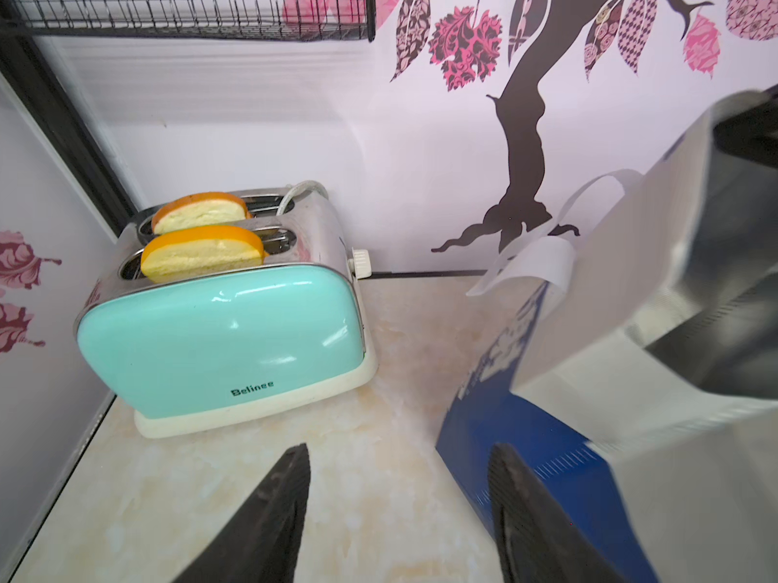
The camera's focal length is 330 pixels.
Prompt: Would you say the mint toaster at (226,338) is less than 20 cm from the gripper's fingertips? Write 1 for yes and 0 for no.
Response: 0

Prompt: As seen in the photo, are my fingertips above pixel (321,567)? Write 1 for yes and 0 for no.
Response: 1

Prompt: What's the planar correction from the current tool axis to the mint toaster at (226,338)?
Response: left 15.3 cm, then down 9.1 cm

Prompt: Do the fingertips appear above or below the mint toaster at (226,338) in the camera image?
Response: below

